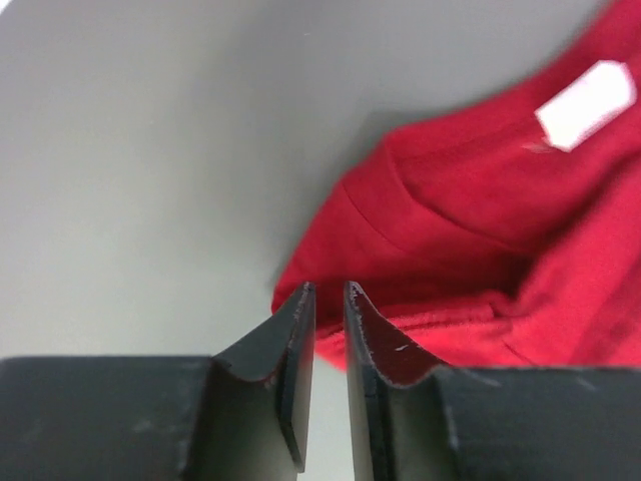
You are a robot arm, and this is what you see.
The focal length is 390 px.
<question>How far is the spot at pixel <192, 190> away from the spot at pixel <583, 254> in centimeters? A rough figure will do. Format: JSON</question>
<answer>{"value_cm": 16}</answer>
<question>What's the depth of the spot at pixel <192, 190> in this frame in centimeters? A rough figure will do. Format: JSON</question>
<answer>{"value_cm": 15}</answer>
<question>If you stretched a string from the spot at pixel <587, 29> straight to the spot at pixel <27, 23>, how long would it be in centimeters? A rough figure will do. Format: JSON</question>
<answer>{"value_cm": 18}</answer>
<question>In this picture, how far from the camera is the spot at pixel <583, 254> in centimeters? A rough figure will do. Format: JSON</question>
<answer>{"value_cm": 16}</answer>
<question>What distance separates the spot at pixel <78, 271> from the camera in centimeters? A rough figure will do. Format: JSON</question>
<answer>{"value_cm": 16}</answer>
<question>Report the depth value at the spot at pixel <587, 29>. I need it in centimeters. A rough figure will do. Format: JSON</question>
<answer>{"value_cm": 13}</answer>
